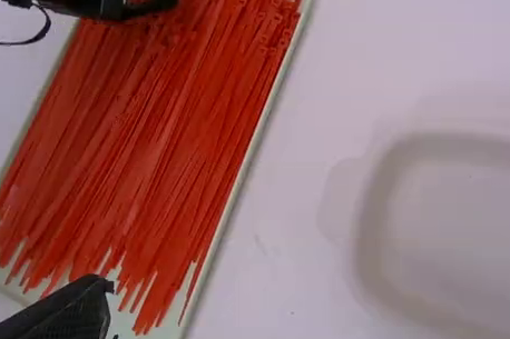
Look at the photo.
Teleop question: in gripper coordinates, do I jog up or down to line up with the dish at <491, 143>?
Down
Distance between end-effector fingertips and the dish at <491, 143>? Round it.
Approx. 25 centimeters
